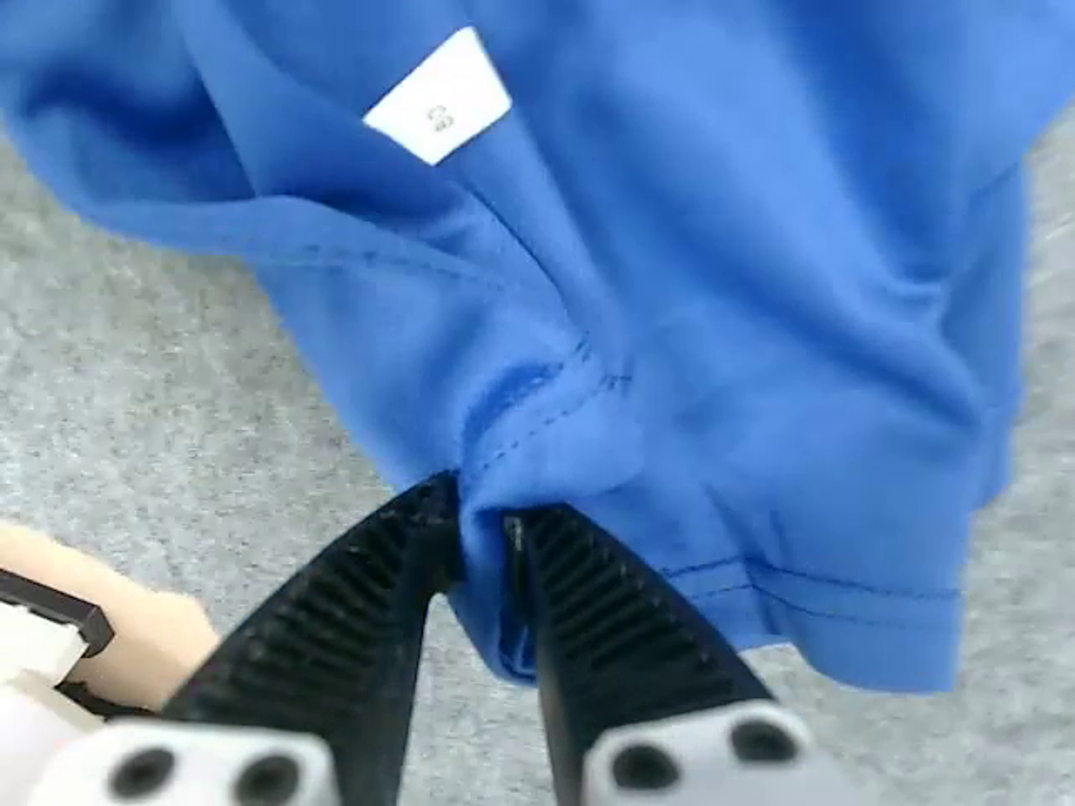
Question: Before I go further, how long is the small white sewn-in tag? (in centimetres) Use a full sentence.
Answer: The overall length of the small white sewn-in tag works out to 2.1 centimeters.

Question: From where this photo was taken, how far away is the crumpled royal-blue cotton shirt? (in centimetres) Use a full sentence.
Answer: From where the picture was taken, the crumpled royal-blue cotton shirt is about 14.1 centimeters away.

